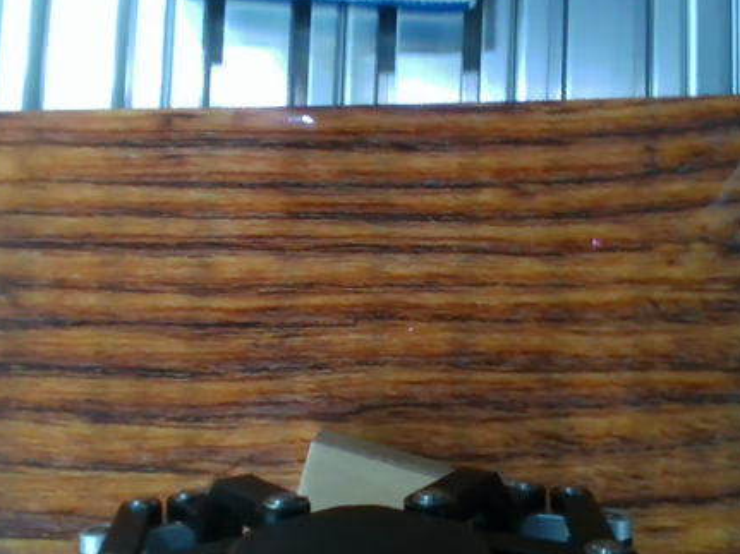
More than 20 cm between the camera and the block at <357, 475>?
yes

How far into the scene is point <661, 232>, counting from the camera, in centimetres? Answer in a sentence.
Looking through the camera, point <661, 232> is about 35.4 cm away.

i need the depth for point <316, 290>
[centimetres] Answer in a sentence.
Point <316, 290> is at a depth of 35.0 cm.

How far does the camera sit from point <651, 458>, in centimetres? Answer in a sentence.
From the viewpoint of this photo, point <651, 458> is 34.6 cm away.

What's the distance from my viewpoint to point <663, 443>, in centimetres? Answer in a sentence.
The depth of point <663, 443> is 34.7 cm.

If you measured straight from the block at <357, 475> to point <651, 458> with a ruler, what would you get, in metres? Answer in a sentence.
The real-world distance between the block at <357, 475> and point <651, 458> is approximately 0.143 m.

